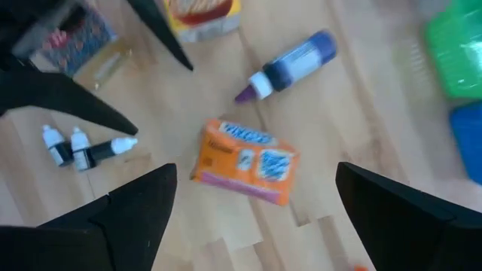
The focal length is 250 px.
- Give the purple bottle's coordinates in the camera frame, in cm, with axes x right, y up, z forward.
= (5.2, 6.9, 25.4)
